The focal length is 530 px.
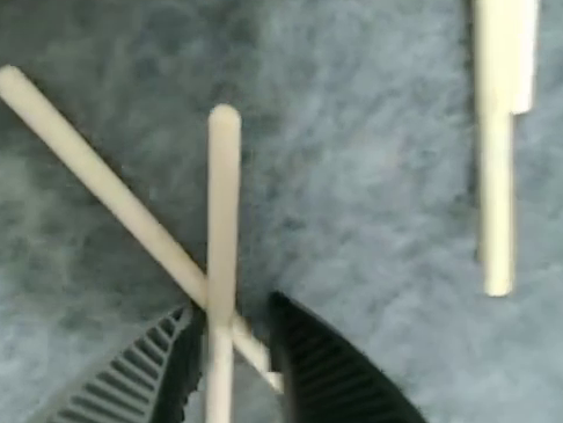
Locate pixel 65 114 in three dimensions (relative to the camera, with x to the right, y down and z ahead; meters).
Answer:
(-0.042, -0.019, 0.100)

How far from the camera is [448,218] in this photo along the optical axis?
0.120 m

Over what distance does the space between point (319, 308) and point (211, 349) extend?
0.028 m

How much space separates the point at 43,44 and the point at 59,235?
1.59 inches

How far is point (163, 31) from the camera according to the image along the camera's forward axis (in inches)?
3.78

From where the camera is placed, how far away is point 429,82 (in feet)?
0.346

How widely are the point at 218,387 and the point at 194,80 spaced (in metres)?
0.076

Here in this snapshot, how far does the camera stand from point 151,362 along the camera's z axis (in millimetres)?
100

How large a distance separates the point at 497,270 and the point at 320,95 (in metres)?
0.058

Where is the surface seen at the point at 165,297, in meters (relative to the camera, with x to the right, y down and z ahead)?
(-0.027, 0.020, 0.122)

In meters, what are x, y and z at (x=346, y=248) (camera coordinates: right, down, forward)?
(0.015, 0.008, 0.121)

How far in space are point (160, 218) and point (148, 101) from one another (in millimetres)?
26

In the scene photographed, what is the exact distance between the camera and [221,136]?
0.347ft

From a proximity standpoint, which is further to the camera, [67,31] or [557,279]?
[557,279]

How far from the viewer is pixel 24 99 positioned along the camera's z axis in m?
0.096

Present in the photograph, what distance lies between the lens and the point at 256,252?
12.0cm

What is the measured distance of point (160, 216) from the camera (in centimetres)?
11.3

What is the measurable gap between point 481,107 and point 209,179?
0.184 ft

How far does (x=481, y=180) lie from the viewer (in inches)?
4.54
